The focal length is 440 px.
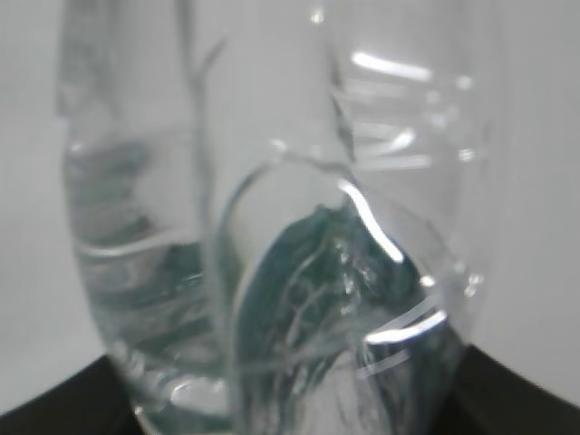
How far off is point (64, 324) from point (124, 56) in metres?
0.168

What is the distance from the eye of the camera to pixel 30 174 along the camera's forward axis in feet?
0.797

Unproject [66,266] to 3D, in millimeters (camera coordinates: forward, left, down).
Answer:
(268, 135, 39)

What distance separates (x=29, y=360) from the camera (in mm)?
247

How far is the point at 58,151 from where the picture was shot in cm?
26.1

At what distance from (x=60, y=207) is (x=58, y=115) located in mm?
54

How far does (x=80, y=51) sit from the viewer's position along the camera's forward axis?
0.856 feet

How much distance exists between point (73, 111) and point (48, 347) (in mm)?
136

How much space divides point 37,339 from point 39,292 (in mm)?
27

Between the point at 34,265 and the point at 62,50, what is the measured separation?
124 mm

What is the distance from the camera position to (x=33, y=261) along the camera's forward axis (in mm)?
246

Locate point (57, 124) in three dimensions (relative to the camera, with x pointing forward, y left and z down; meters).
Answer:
(0.259, 0.136, -0.044)

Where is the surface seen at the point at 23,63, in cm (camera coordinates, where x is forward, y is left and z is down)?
(23.6, 14.2, -7.2)

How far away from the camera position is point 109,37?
0.277 m

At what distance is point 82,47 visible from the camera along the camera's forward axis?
26.2 centimetres

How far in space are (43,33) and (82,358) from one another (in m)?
0.196

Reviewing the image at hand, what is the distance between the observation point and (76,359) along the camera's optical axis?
28.1 cm

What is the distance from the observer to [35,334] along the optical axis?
9.82 inches
